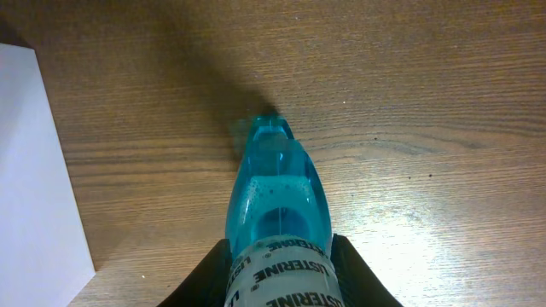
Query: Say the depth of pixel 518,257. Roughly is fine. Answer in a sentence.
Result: In camera coordinates, pixel 518,257 has a depth of 10 in.
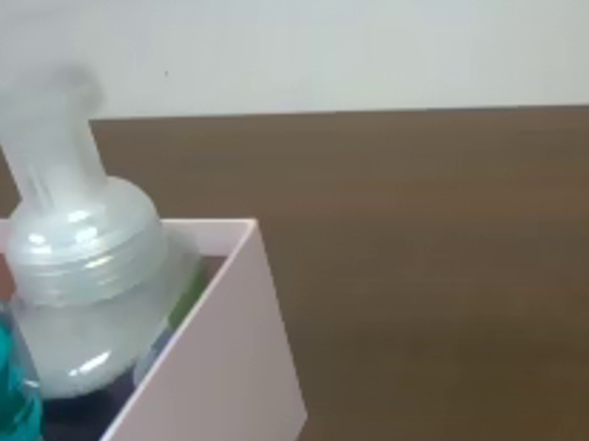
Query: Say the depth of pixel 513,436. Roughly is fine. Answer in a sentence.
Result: In camera coordinates, pixel 513,436 has a depth of 14 in.
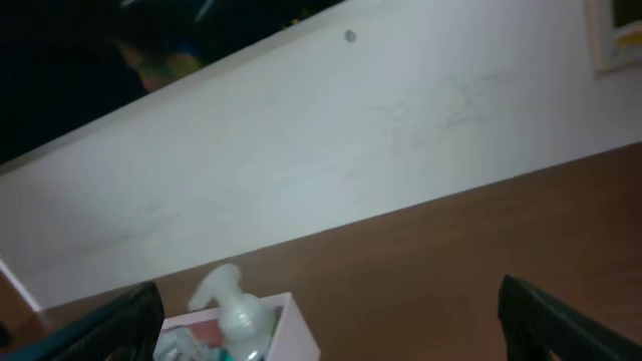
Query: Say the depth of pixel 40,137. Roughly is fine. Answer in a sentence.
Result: In camera coordinates, pixel 40,137 has a depth of 28 in.
